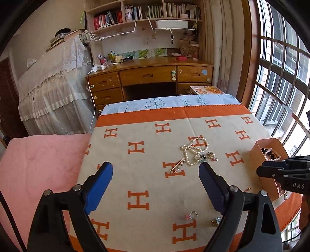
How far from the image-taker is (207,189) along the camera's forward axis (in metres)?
0.086

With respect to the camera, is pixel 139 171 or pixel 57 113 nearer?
pixel 139 171

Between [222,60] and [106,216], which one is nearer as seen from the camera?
[106,216]

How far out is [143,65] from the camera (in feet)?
2.901

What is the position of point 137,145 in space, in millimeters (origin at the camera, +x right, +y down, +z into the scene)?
(-45, 40, 334)

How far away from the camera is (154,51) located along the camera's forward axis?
4.012ft

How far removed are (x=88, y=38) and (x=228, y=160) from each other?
1.426 metres

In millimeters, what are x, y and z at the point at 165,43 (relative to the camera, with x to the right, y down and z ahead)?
(134, -1067, 1146)

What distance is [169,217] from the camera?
187 mm

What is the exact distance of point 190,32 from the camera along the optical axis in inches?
37.74

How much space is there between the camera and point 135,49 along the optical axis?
119.5 centimetres

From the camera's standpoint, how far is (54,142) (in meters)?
0.562

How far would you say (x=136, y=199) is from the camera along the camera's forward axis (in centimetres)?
22.2

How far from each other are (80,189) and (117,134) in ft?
1.043

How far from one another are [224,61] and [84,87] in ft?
4.493

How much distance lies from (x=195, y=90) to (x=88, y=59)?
1137 mm

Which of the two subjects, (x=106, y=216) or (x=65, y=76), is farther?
(x=65, y=76)
